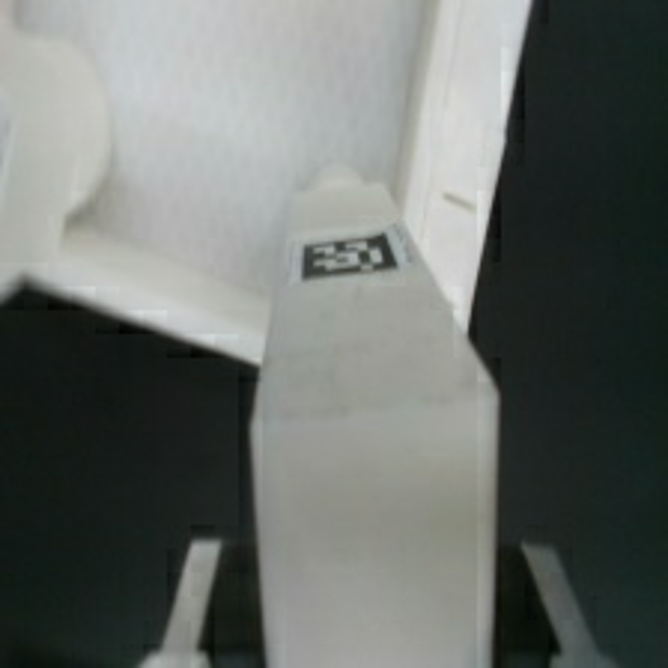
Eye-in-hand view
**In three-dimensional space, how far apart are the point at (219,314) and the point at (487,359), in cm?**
About 10.9 cm.

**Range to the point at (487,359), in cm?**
Somewhere near 19.6 cm.

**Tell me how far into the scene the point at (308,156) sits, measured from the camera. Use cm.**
The depth is 17.8 cm.

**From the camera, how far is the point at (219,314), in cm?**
Maybe 16.4 cm.

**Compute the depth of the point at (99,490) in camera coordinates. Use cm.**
Depth: 20.0 cm.

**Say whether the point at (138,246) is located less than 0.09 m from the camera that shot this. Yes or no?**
no

